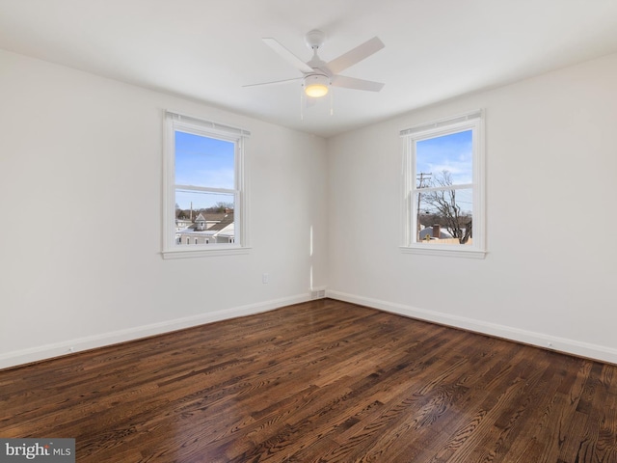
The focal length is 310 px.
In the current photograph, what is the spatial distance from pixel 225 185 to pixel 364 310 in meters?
2.60

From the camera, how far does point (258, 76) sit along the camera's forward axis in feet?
10.0

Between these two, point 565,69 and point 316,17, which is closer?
point 316,17

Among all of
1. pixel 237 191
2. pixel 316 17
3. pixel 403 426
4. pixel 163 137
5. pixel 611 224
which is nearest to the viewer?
pixel 403 426

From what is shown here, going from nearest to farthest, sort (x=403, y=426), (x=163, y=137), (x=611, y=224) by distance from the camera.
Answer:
(x=403, y=426) < (x=611, y=224) < (x=163, y=137)

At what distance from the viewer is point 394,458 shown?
62.6 inches

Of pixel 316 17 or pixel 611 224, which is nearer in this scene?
pixel 316 17

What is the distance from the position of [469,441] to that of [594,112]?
9.69ft

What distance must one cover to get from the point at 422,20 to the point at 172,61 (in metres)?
2.12

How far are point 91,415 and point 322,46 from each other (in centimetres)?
312

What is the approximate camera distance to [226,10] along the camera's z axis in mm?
2135

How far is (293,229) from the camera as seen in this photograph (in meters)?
4.78

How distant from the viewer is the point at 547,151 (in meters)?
2.99

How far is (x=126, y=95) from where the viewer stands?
321cm

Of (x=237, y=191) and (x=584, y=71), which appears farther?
(x=237, y=191)

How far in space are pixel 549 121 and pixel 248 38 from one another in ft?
9.46

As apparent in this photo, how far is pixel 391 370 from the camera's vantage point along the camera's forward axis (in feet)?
8.39

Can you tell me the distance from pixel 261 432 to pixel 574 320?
2959 mm

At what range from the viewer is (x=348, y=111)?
3.98 m

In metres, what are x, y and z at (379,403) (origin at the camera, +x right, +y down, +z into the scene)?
(0.48, 1.16, 2.08)

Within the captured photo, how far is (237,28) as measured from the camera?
233 centimetres

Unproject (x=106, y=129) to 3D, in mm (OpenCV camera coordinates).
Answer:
(-2015, -1015, 3088)

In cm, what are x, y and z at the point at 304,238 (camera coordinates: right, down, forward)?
(-7, 12, 493)
